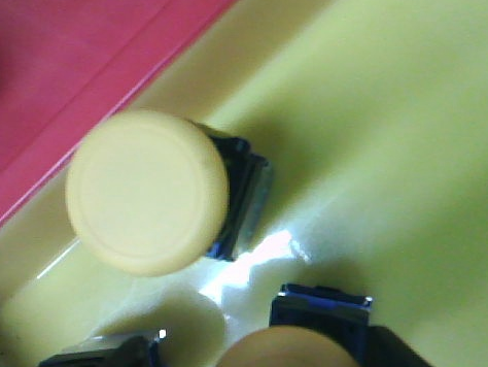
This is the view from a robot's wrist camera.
object width the yellow button @ (146, 185) (meters) = 0.038
farther object (the red tray @ (36, 68) | the yellow tray @ (418, 123)) = red tray
the red tray @ (36, 68) / the yellow button @ (146, 185) distance (meters) = 0.121
